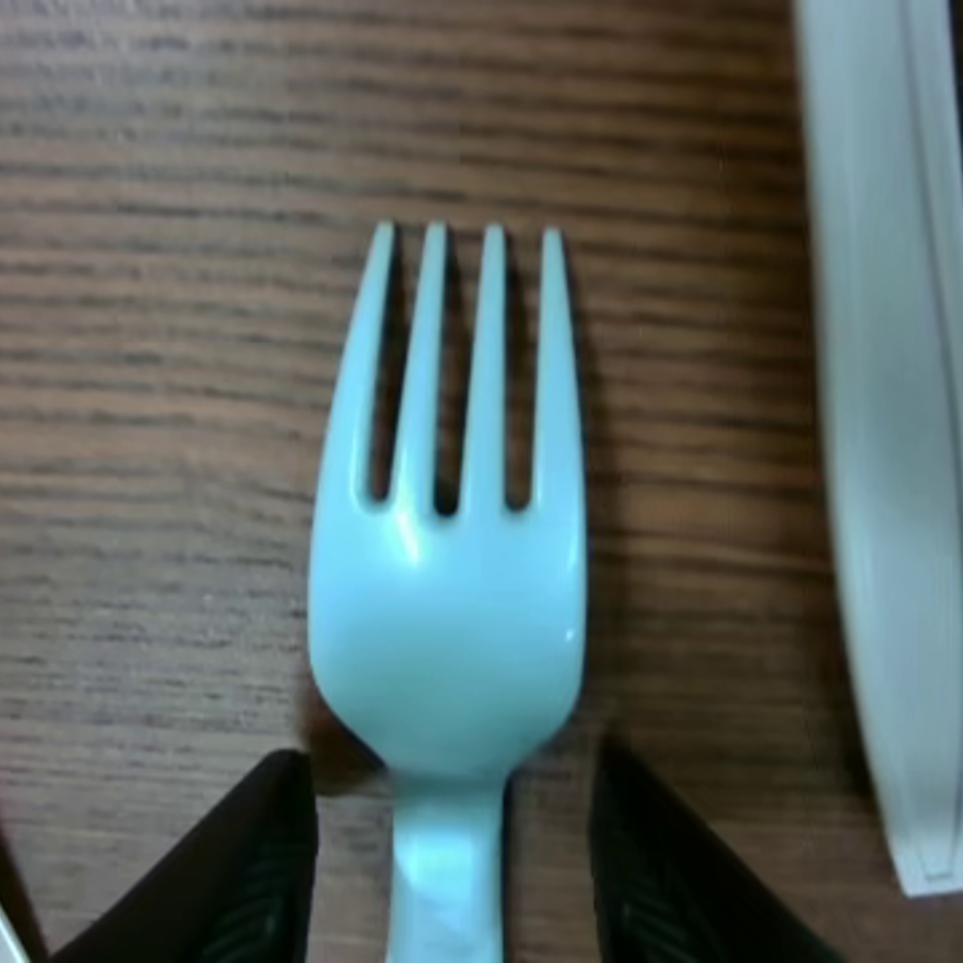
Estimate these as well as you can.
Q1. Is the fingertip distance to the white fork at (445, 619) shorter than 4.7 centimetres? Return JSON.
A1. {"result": true}

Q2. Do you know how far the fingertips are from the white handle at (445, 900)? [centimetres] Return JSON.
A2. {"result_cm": 1.1}

